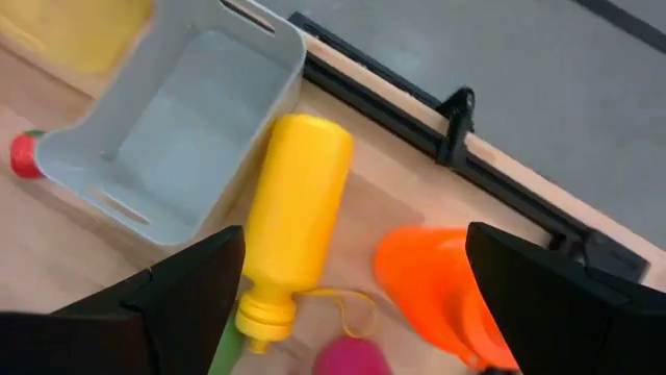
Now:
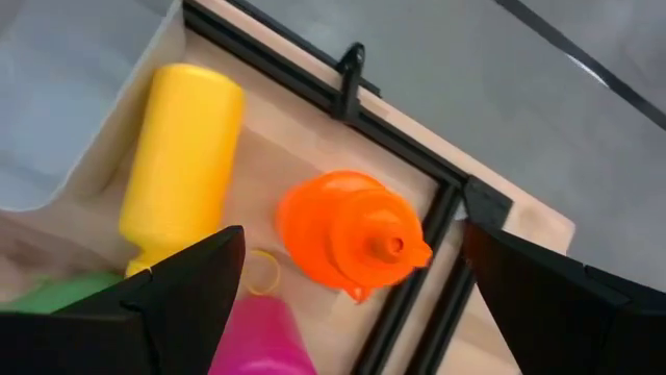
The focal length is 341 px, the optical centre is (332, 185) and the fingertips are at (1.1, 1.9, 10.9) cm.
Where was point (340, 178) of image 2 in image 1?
[459, 238]
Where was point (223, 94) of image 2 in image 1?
[335, 143]
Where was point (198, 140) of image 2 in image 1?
[311, 187]
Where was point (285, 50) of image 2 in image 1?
[392, 96]
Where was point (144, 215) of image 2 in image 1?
[260, 255]
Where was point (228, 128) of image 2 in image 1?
[337, 175]
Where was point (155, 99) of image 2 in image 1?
[274, 148]
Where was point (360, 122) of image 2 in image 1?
[466, 168]
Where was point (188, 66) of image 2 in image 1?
[306, 116]
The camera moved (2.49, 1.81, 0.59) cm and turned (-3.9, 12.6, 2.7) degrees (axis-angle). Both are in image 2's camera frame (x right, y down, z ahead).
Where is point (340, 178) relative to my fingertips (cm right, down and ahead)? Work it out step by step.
In image 1: (459, 238)
Lens distortion: small
Corrected for the turn = (459, 238) rotated by (3.9, -12.6, -2.7) degrees = (380, 208)
Disparity in x = 380 − 340 = 40 px
Pixels from centre = 380 − 332 = 48 px
Depth = (focal length × move right − pixels from centre × move ahead) / disparity = (341 × 2.49 − 48 × 0.59) / 40 = (849.09 − 28.32) / 40 = 820.77 / 40 = 20.5 cm
Right of the camera = (x − centre x) × depth / focal length = (340 − 332) × 20.5 / 341 = 0.5 cm
Down from the camera = (y − centre y) × depth / focal length = (178 − 185) × 20.5 / 341 = -0.4 cm
From the fingertips = (right, down, depth) − fingertips = (0.5, -0.4, 20.5) − (1.1, 1.9, 10.9) = (-0.6, -2.3, 9.6) cm
Would closing now pinch that exact spot? no
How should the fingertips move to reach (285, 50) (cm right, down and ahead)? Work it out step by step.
In image 1: (392, 96)
Lens distortion: small
Corrected for the turn = (392, 96) rotated by (3.9, -12.6, -2.7) degrees = (312, 71)
Disparity in x = 312 − 285 = 27 px
Pixels from centre = 312 − 332 = -20 px
Depth = (focal length × move right − pixels from centre × move ahead) / disparity = (341 × 2.49 − (-20) × 0.59) / 27 = (849.09 − (-11.8)) / 27 = 860.89 / 27 = 31.9 cm
Right of the camera = (x − centre x) × depth / focal length = (285 − 332) × 31.9 / 341 = -4.4 cm
Down from the camera = (y − centre y) × depth / focal length = (50 − 185) × 31.9 / 341 = -12.6 cm
From the fingertips = (right, down, depth) − fingertips = (-4.4, -12.6, 31.9) − (1.1, 1.9, 10.9) = (-5.5, -14.5, 21.0) cm
Would closing now pinch that exact spot? no
